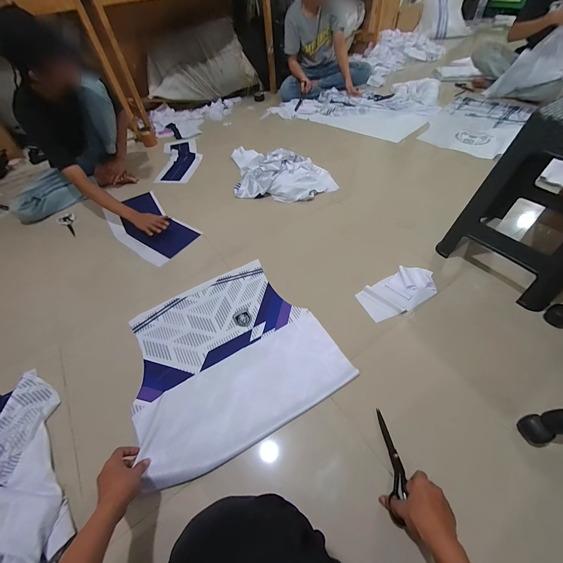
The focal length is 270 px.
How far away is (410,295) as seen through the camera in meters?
0.882

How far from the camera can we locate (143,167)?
1.620 metres

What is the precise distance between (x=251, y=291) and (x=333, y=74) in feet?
6.460

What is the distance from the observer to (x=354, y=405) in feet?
2.281

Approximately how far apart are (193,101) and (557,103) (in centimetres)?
211.6

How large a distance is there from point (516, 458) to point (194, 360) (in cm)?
83.5

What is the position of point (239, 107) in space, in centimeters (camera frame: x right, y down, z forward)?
(-31.9, -132.8, 204.7)

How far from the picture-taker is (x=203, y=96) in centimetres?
203.2

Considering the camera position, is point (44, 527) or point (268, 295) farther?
point (268, 295)

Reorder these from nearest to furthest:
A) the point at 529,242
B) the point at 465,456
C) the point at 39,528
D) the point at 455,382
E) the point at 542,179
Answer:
the point at 39,528 → the point at 465,456 → the point at 455,382 → the point at 529,242 → the point at 542,179

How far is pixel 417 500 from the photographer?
1.630ft

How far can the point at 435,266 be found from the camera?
0.960 metres

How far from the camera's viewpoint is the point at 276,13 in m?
2.038

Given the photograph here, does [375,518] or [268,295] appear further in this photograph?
[268,295]

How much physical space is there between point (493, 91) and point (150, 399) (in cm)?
256.5

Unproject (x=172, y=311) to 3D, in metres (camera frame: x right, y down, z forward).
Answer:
(-0.372, 0.103, 0.912)

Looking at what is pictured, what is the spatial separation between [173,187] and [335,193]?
2.744ft

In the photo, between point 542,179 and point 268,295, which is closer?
point 268,295

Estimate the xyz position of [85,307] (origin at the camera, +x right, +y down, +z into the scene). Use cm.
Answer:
(-93.9, 12.4, 128.4)

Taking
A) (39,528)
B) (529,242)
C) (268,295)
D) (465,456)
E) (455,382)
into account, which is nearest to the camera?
(39,528)

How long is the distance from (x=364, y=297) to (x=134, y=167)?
1538 millimetres

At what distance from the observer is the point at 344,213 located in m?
1.137

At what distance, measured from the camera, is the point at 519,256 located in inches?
31.25
